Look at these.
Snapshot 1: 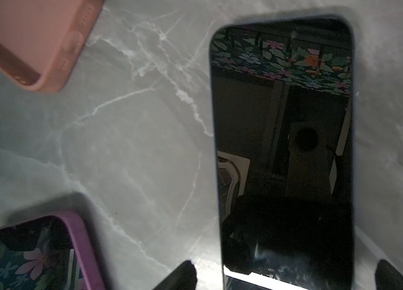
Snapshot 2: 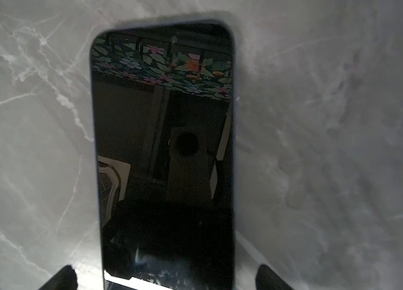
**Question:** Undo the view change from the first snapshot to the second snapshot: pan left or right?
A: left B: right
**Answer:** A

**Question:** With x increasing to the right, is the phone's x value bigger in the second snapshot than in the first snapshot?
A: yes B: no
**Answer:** B

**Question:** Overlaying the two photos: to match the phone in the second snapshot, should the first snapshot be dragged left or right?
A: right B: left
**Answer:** B

